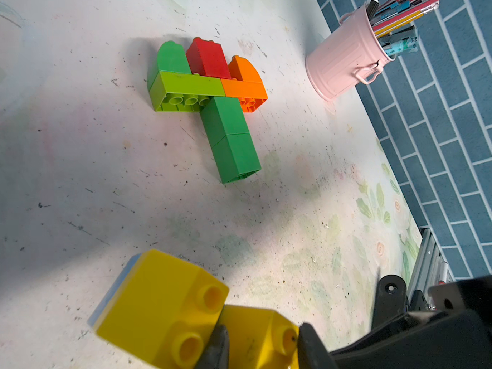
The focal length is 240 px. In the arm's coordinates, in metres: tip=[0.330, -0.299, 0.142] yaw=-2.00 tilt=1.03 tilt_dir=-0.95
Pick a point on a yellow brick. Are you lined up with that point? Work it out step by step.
Yellow brick: at (262, 346)
Going straight down, the gripper lands at: (263, 328)
Gap right in the image: about -0.010 m
Gap up in the image: about -0.003 m
Image right, in the arm's axes = (cos(yaw), sin(yaw)) = (cos(-2.00), sin(-2.00)) = (-0.416, -0.909)
Image up, in the arm's axes = (-sin(yaw), cos(yaw)) = (0.909, -0.416)
Move = gap right * image right + gap up * image up = -0.010 * (-0.416, -0.909) + (-0.003) * (0.909, -0.416) = (0.001, 0.010) m
New position = tip + move = (0.330, -0.299) + (0.001, 0.010) = (0.331, -0.289) m
Length of the move = sqrt(0.001^2 + 0.010^2) = 0.010 m
Lined up (within 0.02 m)? 0.010 < 0.02, so yes
